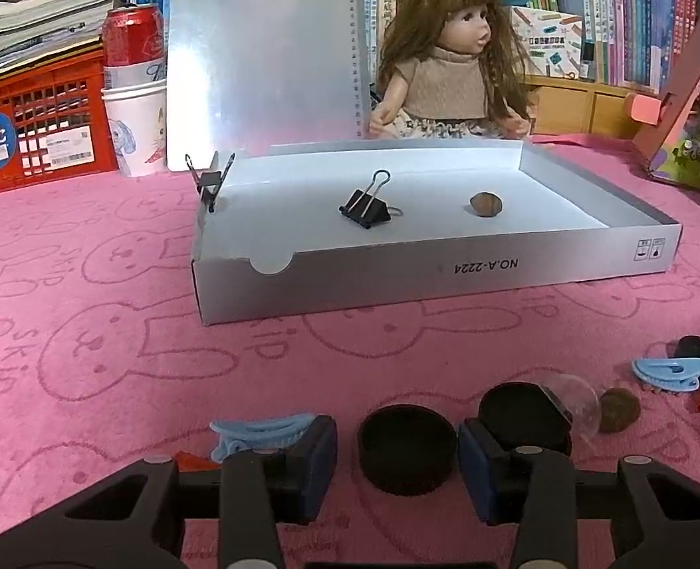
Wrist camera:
What's the camera's distance to the spot at (679,203)? No need to be exact.
429 mm.
What distance is the spot at (183,114) from the camera at? No need to be exact.
471 mm.
Pick the nearer of the spot at (106,48) and the spot at (271,514).
The spot at (271,514).
How far away from the viewer does the spot at (571,122) sit? No need to be exact.
625 mm.
At what distance from the camera does the spot at (525,198) appear? No need to be exact.
395 mm.
Measure the spot at (679,203) to the spot at (183,114), straight line. No need to be exact.
519 mm.
